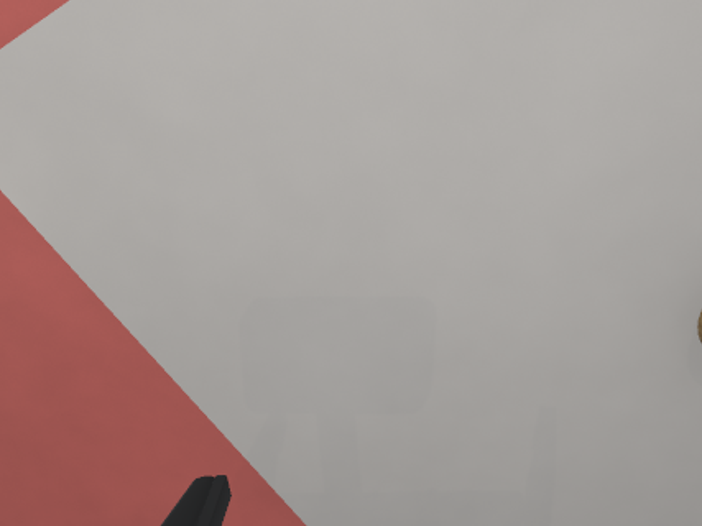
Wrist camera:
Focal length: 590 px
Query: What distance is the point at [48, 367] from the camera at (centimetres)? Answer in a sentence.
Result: Its depth is about 29.9cm.
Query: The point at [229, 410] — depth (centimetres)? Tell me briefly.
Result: Maybe 29.8cm.
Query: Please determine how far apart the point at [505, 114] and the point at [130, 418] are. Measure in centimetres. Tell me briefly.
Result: ~23.0cm
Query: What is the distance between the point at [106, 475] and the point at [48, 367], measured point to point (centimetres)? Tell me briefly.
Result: ~7.0cm
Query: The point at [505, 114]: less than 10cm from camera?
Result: no
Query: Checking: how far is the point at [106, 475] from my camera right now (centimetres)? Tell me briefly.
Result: Close to 33.1cm.
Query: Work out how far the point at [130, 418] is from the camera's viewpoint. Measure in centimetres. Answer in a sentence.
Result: The camera is 31.0cm from the point at [130, 418].
